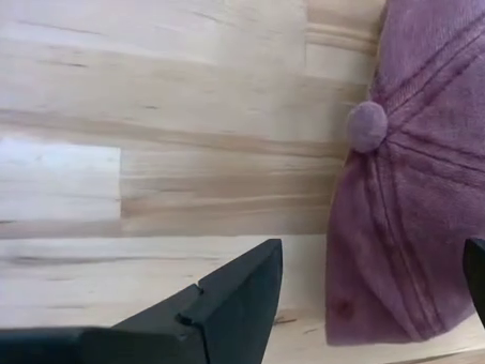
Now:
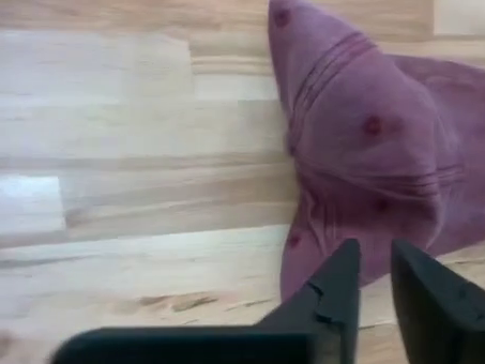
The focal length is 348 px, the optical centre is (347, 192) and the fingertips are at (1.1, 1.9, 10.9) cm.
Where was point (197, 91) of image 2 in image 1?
[304, 64]
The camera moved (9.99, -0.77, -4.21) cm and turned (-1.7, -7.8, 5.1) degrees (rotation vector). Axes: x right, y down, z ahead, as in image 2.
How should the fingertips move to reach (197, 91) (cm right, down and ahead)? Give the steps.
Same point in image 1: (304, 64)
Lens distortion: small
Corrected for the turn = (304, 64) rotated by (1.7, 7.8, -5.1) degrees = (340, 56)
Parallax in x = 340 - 197 = 143 px
Pixels from centre = 340 - 347 = -7 px
Depth = (focal length * move right - pixels from centre * move ahead) / parallax = (348 * 9.99 - (-7) * (-4.21)) / 143 = (3476.52 - 29.47) / 143 = 3447.05 / 143 = 24.1 cm
Right of the camera = (x - centre x) * depth / focal length = (197 - 347) * 24.1 / 348 = -10.4 cm
Down from the camera = (y - centre y) * depth / focal length = (91 - 192) * 24.1 / 348 = -7.0 cm
From the fingertips = (right, down, depth) - fingertips = (-10.4, -7.0, 24.1) - (1.1, 1.9, 10.9) = (-11.5, -8.9, 13.2) cm
Between the fingers? no
